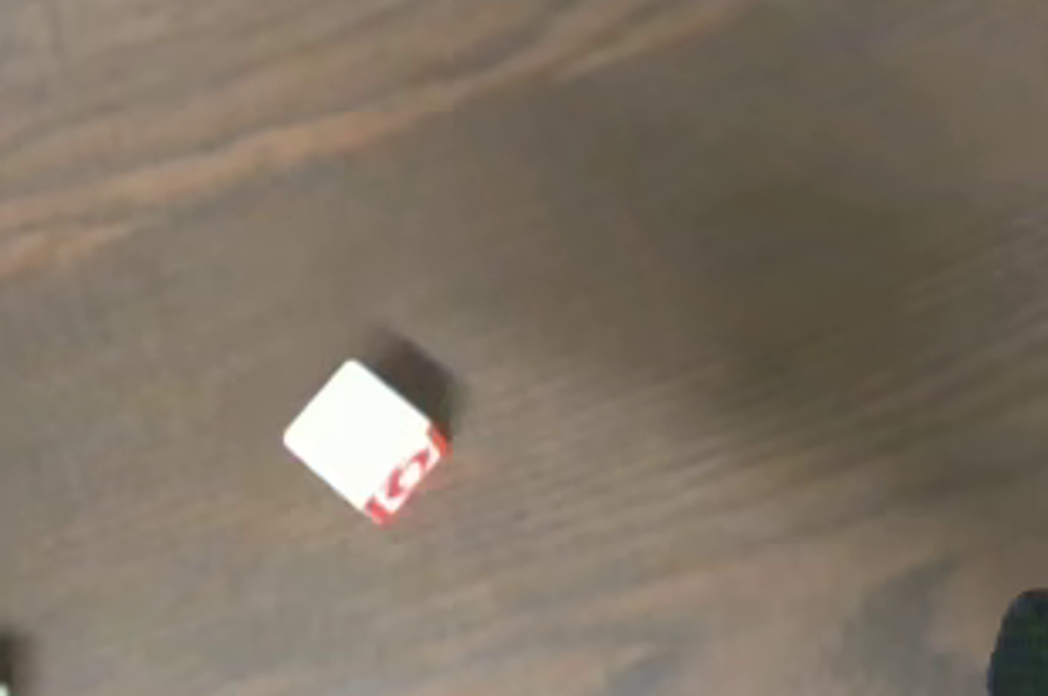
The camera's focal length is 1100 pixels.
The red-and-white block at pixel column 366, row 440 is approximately 39 millimetres in width.
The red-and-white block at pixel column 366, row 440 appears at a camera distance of 298 millimetres.
